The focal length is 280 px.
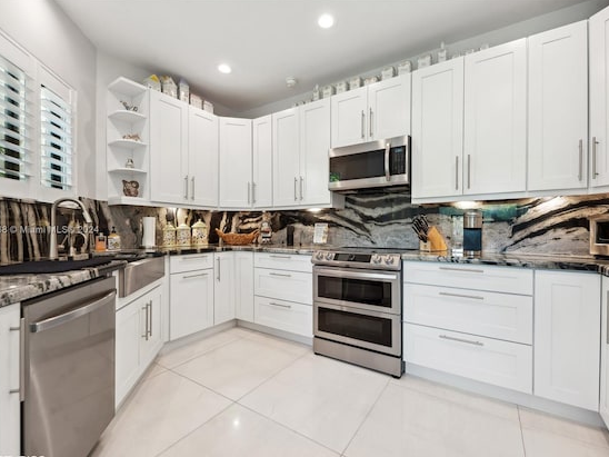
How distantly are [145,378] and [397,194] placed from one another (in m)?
2.66

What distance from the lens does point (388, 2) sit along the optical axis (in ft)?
6.71

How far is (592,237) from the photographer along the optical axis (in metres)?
1.85

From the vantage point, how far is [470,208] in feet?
8.00

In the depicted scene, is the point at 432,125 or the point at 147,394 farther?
the point at 432,125

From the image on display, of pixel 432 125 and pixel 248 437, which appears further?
pixel 432 125

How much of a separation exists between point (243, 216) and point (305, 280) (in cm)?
169

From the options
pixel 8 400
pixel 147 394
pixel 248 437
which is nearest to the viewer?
pixel 8 400

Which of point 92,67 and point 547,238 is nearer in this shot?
point 547,238

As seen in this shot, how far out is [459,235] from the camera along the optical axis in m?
2.49

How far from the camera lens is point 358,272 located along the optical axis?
2.32 m

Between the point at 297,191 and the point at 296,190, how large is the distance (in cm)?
2

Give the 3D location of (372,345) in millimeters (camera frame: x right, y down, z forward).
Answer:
(550, 932, 2228)

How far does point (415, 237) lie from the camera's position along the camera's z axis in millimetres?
2691

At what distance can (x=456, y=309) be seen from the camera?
1934 mm

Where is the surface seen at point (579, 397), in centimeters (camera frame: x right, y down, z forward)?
(156, 95, 154)

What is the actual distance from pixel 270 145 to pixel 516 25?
8.05 feet

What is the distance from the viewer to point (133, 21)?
2.29 m

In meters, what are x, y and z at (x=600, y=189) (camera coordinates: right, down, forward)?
(1.84, -0.24, 1.70)

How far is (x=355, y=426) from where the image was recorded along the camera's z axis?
1.58m

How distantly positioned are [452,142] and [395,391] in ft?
6.31

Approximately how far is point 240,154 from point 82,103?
1.50 metres

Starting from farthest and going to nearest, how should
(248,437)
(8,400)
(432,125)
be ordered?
1. (432,125)
2. (248,437)
3. (8,400)
